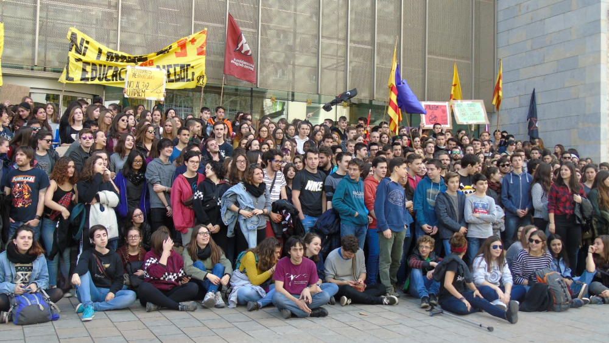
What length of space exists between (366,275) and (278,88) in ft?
36.4

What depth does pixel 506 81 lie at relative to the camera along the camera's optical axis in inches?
875

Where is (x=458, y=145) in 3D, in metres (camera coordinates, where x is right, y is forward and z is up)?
(3.75, 14.68, 0.64)

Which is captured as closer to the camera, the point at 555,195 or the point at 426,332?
the point at 426,332

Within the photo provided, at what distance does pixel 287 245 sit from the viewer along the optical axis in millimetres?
8094

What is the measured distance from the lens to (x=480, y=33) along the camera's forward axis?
74.0ft

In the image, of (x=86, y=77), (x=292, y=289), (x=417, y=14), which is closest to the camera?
(x=292, y=289)

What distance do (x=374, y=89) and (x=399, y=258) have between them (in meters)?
12.3

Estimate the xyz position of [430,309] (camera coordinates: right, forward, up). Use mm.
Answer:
(1695, 8078, -1847)

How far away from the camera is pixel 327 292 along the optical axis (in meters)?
7.90

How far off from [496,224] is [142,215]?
5526 millimetres

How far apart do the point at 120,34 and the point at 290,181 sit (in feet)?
31.8

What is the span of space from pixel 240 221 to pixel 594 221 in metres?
6.29

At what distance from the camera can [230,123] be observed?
46.4ft

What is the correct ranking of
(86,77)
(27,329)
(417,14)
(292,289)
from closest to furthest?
1. (27,329)
2. (292,289)
3. (86,77)
4. (417,14)

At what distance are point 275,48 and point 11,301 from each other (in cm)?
1352

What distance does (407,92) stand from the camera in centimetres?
1596

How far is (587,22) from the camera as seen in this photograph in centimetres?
1936

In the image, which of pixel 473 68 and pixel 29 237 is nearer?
pixel 29 237

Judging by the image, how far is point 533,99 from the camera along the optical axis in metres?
21.0

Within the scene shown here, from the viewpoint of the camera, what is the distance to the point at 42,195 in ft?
26.3

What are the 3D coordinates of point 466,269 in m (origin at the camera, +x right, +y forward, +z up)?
(2.19, 8.12, -1.32)

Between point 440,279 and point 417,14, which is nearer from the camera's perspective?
point 440,279
